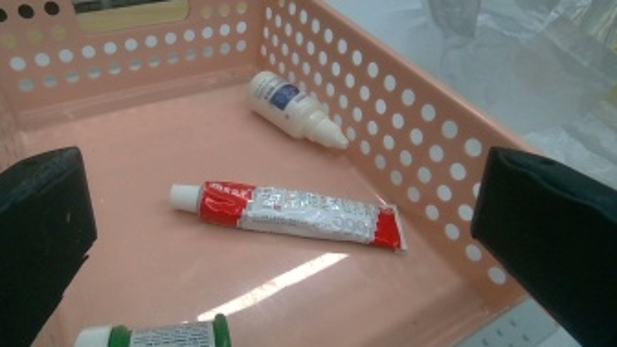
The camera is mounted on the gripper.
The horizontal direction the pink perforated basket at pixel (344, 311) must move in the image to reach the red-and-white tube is left.
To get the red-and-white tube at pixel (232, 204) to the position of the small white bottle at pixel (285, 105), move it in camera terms 3.3cm right, 6.5cm up and 5.1cm forward.
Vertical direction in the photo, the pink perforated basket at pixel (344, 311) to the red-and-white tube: up.
